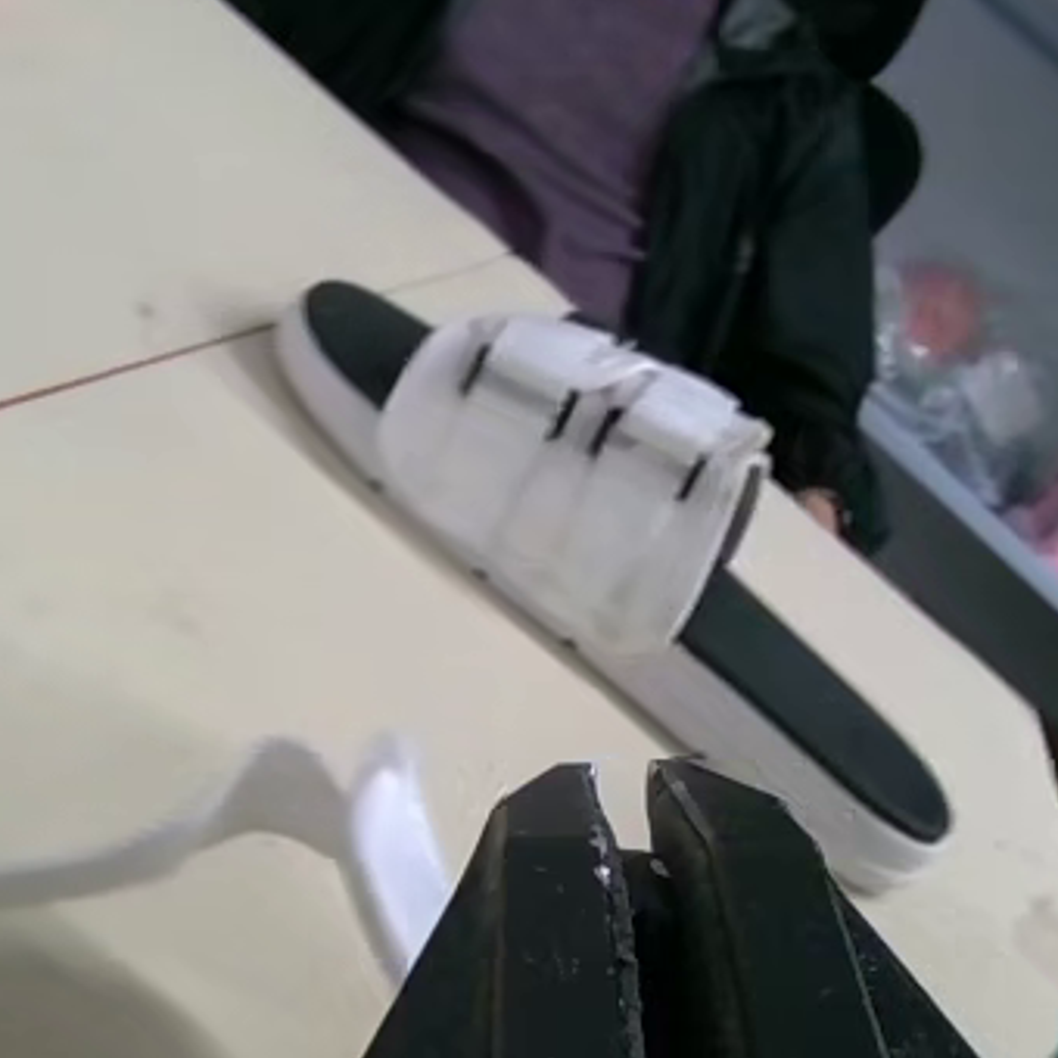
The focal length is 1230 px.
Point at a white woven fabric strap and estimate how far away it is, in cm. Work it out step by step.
Position in the image: (580, 468)
Endpoints: (399, 380), (719, 554)
Apparent span = √((719 − 399)² + (554 − 380)²) = 364 px
Actual span ≈ 10.5 cm
Distance from the camera = focal length × actual span / apparent span = 1230 × 10.5 / 364 = 35.5 cm
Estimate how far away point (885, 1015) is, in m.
0.07
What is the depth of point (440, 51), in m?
0.94
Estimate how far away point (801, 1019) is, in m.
0.07
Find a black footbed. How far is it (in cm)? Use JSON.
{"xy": [371, 337], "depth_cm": 38.8}
